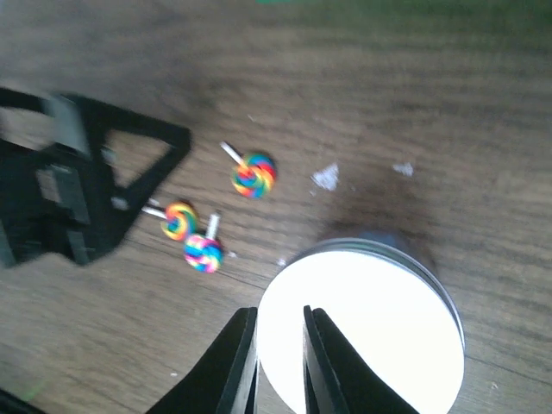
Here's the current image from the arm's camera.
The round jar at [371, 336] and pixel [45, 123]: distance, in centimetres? About 28.0 cm.
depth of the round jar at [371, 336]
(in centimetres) About 12.9 cm.
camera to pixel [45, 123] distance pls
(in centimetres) About 26.2 cm.
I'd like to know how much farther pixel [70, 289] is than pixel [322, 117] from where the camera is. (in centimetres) About 8.1 cm.
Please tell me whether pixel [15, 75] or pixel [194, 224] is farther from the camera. Pixel [15, 75].
